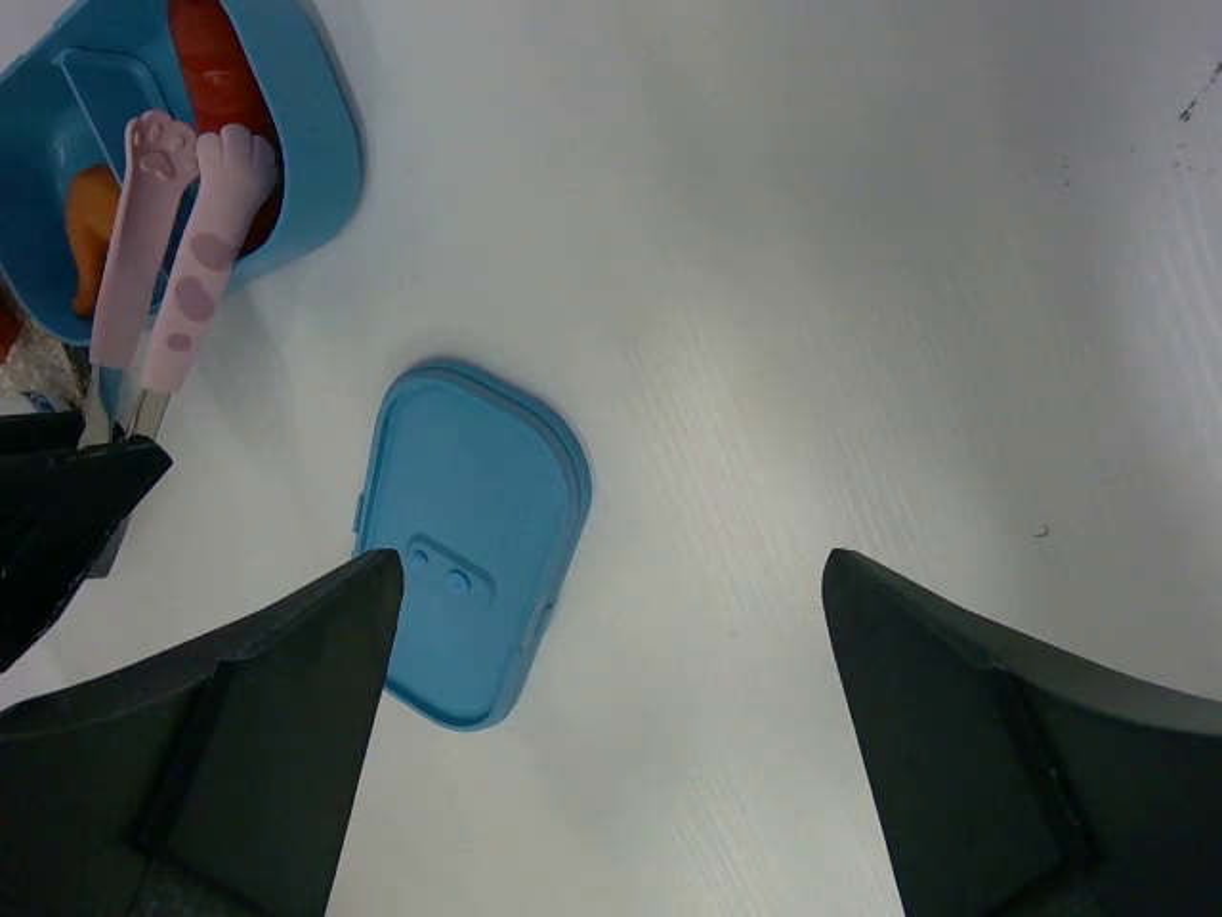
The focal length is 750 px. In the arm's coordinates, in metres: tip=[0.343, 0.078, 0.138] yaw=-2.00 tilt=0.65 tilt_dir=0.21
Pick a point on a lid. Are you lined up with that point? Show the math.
Lid: pixel (478, 482)
Where the gripper would land if lowered straight down: (766, 403)
Error right in the picture ≈ -0.115 m
Error up in the picture ≈ -0.044 m
Picture right, in the arm's axes = (cos(yaw), sin(yaw)) = (cos(-2.00), sin(-2.00)) = (-0.416, -0.909)
Picture up, in the arm's axes = (-sin(yaw), cos(yaw)) = (0.909, -0.416)
Move = error right · picture right + error up · picture up = -0.115 · (-0.416, -0.909) + (-0.044) · (0.909, -0.416) = (0.008, 0.123) m
New position = tip + move = (0.343, 0.078) + (0.008, 0.123) = (0.351, 0.201) m
Length of the move = √(0.008² + 0.123²) = 0.123 m
Lined up (within 0.02 m)? 0.123 ≥ 0.02, so no
